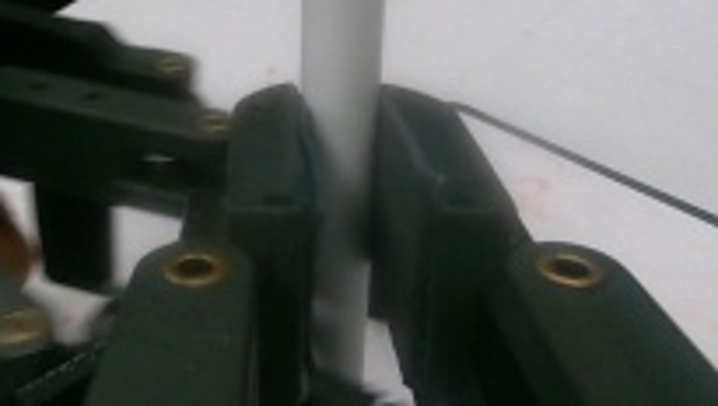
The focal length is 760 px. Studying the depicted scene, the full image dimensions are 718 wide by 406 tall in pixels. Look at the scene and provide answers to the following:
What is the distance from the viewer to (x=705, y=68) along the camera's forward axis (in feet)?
0.93

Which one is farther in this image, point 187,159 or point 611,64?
point 611,64

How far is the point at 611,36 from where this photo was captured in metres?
0.31

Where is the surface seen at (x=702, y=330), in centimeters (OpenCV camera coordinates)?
(8.6, 3.2, 20.6)

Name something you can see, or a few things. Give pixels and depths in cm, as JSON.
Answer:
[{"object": "marker", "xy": [341, 120], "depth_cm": 9.7}]

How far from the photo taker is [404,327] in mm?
85

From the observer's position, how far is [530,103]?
0.953 feet

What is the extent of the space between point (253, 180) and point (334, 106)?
2.0cm

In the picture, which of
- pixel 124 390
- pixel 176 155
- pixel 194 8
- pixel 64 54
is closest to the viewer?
pixel 124 390

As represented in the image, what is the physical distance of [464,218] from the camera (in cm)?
7.8

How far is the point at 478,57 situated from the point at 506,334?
0.26 m

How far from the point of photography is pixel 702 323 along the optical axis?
207mm

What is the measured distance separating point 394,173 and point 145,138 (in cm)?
5.2

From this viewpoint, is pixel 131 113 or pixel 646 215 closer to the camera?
pixel 131 113

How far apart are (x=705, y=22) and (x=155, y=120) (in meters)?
0.25

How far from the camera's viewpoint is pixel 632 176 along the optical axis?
0.25 meters

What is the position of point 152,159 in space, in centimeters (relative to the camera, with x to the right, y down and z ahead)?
(-3.6, -0.8, 13.1)

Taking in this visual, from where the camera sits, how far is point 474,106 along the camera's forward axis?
0.30 metres
